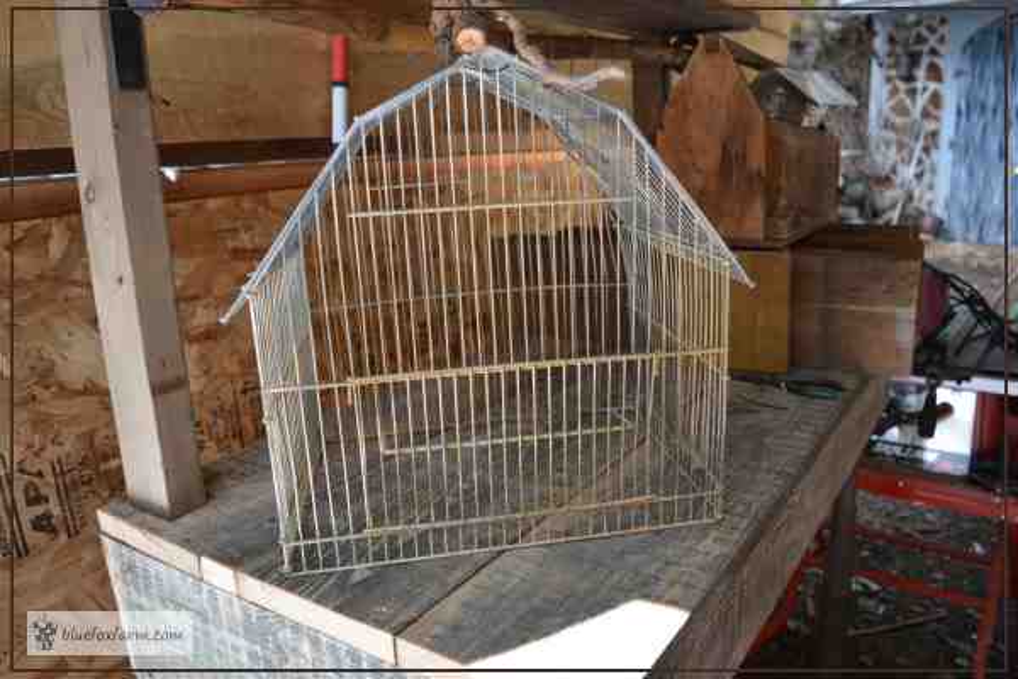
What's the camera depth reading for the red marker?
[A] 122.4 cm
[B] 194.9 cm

A

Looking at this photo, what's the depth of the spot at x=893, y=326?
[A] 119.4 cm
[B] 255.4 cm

A

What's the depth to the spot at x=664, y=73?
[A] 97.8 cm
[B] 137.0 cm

B

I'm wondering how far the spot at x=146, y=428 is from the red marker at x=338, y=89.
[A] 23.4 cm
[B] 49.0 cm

B

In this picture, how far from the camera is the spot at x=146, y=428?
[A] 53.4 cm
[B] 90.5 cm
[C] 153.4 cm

B

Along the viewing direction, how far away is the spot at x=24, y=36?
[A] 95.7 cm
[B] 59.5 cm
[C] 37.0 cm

A

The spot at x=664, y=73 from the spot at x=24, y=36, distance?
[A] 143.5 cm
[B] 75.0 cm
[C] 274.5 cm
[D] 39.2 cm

B

